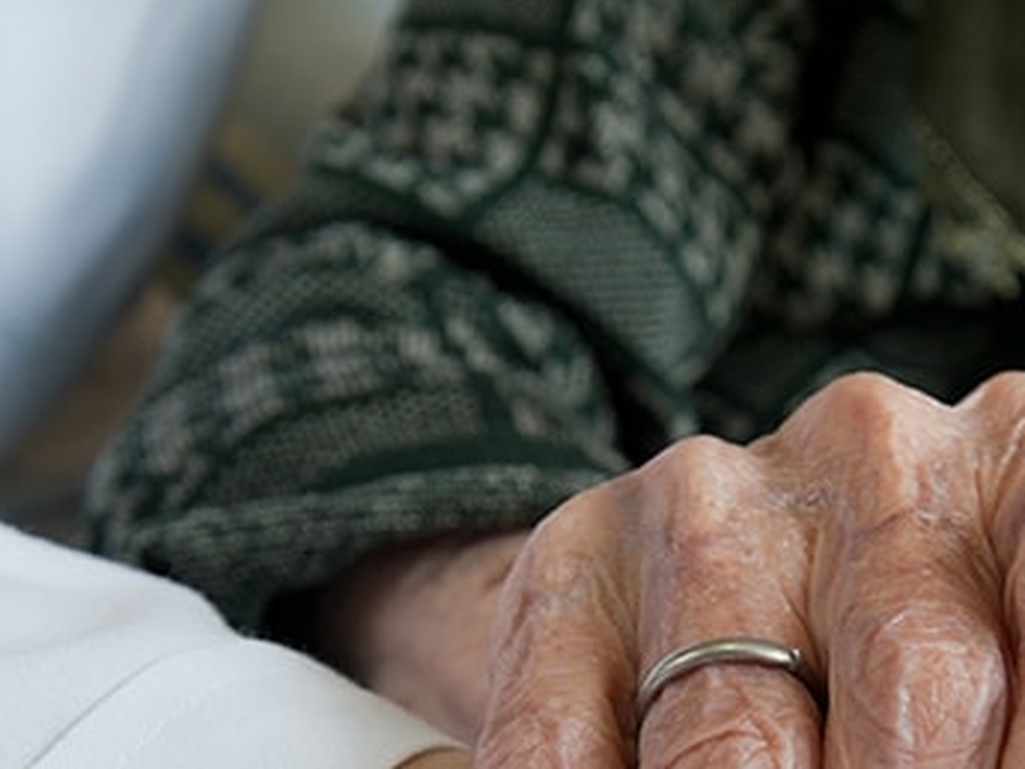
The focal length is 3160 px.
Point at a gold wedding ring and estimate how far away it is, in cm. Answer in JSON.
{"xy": [722, 657], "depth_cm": 38.0}
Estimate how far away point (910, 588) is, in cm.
38.0
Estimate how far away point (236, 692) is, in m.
0.432
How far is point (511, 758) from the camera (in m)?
0.386
